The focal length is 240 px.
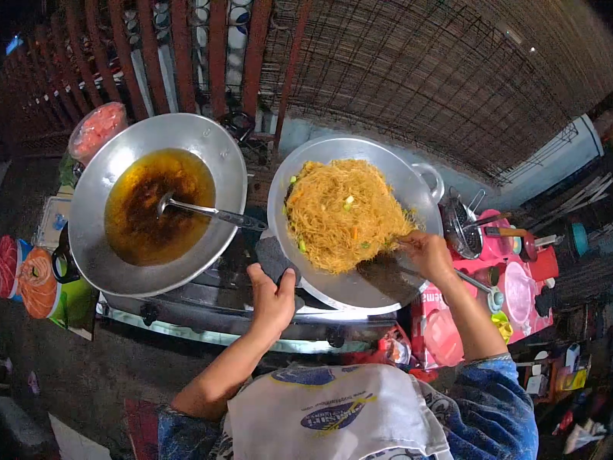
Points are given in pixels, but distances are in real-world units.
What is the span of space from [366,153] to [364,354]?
1.843ft

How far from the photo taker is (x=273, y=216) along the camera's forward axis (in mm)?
405

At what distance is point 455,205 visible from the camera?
27.29 inches

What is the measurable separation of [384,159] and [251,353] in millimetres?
500

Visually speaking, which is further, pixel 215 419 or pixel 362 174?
pixel 362 174

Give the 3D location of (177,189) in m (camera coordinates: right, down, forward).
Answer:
(-0.274, -0.087, 0.443)

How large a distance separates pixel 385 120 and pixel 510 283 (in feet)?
3.45

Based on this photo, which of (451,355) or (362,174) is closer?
(362,174)

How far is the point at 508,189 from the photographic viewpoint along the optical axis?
139.8 centimetres

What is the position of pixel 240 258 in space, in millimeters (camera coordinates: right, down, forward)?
(-131, 56, 456)

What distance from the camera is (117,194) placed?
39.7 centimetres

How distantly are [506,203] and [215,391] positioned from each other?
2.35m

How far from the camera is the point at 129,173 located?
419 mm

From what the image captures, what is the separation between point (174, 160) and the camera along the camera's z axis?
0.45m

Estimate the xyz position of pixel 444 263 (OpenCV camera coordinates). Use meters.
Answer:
(0.219, 0.051, 0.327)

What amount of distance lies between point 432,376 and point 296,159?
0.76 m

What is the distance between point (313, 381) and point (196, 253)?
284 millimetres

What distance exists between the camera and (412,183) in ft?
1.69

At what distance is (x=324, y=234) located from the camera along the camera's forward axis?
40.7 cm

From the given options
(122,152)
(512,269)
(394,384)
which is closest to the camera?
(394,384)

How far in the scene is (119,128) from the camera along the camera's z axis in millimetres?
627

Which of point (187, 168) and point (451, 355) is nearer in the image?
point (187, 168)

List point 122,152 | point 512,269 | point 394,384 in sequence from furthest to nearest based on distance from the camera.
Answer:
point 512,269, point 122,152, point 394,384
